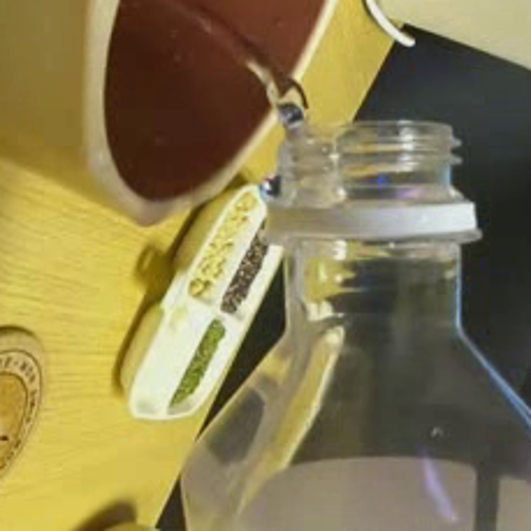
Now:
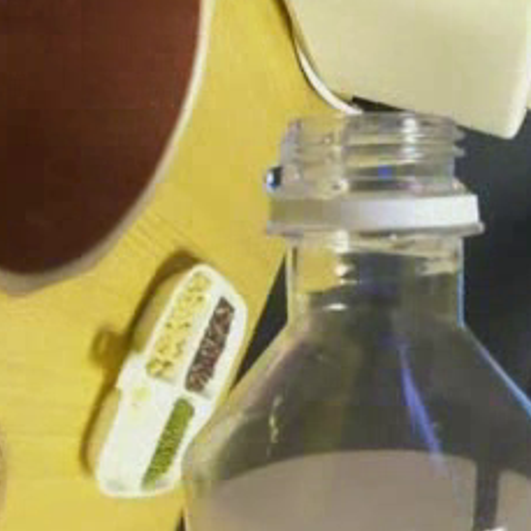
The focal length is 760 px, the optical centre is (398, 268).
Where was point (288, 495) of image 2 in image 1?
moved
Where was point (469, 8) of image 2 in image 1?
out of view
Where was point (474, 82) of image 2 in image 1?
out of view
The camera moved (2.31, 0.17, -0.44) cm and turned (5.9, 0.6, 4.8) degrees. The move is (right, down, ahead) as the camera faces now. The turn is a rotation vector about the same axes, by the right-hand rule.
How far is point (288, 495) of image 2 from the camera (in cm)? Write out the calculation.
Match in image 1: it moved, so can't triangulate
Depth ≈ 9.8 cm
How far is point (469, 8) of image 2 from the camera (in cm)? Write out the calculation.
Match in image 1: out of view, so can't triangulate
Depth ≈ 39.1 cm
